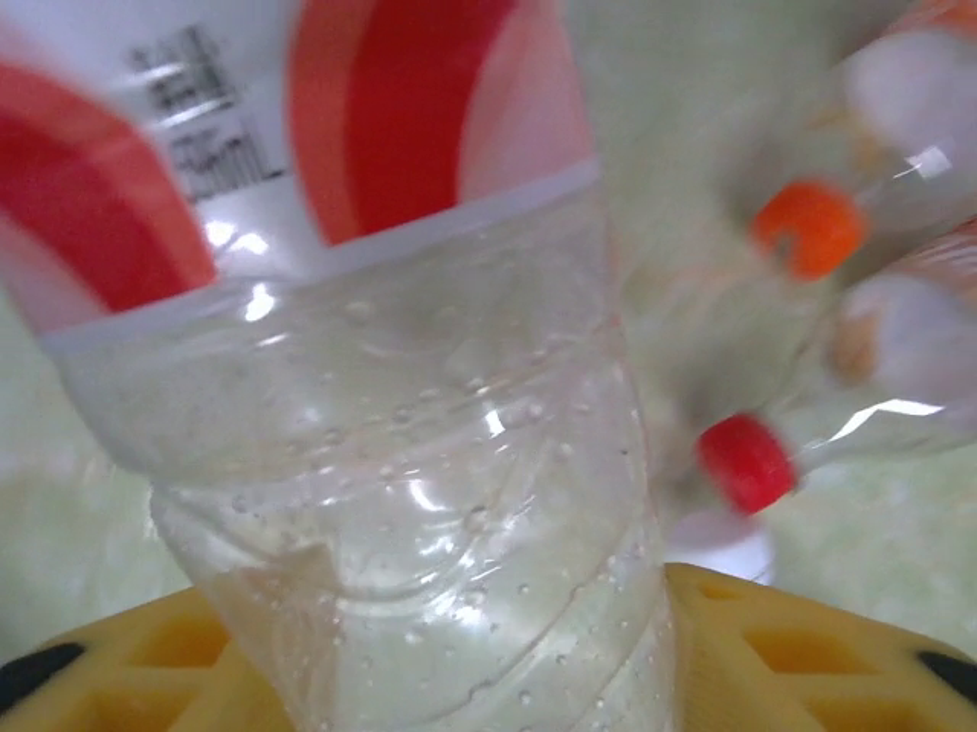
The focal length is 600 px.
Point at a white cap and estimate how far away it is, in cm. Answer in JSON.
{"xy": [721, 540], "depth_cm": 18.4}
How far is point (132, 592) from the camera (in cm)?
20.1
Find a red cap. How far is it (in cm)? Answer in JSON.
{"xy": [741, 453], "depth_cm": 18.5}
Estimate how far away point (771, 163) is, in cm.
22.2
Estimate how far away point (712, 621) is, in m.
0.069
